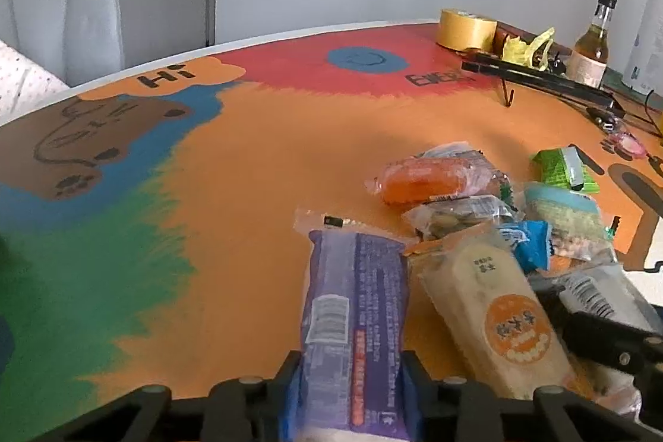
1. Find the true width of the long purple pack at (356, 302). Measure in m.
Best guess: 0.035 meters.
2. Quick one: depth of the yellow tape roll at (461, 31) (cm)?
Looks like 52.3 centimeters.
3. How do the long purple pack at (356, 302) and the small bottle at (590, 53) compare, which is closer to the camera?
The long purple pack is closest.
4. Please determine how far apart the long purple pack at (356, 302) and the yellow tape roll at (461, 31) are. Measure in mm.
That's roughly 501 millimeters.
